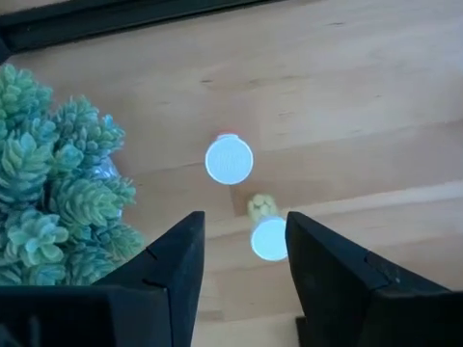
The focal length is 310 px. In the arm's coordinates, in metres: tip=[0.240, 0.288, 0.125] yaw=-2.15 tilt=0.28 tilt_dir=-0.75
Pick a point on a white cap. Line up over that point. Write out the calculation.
White cap: at (229, 157)
Where the gripper would land: (221, 188)
Offset right in the image ≈ 0.000 m
Offset up in the image ≈ 0.024 m
Image right, in the arm's axes = (cos(yaw), sin(yaw)) = (cos(-2.15), sin(-2.15)) = (-0.547, -0.837)
Image up, in the arm's axes = (-sin(yaw), cos(yaw)) = (0.837, -0.547)
Move = offset right × image right + offset up × image up = 0.000 × (-0.547, -0.837) + 0.024 × (0.837, -0.547) = (0.020, -0.013) m
New position = tip + move = (0.240, 0.288) + (0.020, -0.013) = (0.260, 0.275) m
Length of the move = √(0.020² + (-0.013)²) = 0.024 m
Already lined up (within 0.02 m)? 0.024 ≥ 0.02, so no
